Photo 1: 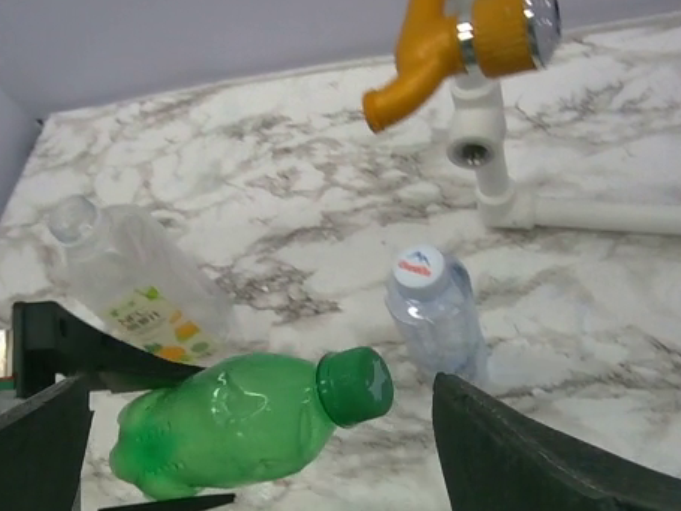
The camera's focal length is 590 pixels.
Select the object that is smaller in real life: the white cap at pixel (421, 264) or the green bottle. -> The white cap.
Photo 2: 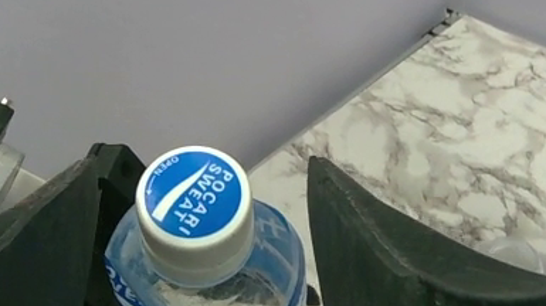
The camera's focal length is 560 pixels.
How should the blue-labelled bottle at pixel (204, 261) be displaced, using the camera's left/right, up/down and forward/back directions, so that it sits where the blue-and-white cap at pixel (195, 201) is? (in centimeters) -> Left 0.2 centimetres, up 1.6 centimetres, back 0.4 centimetres.
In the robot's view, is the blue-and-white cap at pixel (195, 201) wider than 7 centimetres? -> No.
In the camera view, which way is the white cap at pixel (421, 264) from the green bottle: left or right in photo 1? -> Right.
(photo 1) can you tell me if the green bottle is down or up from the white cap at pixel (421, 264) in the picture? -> Down.
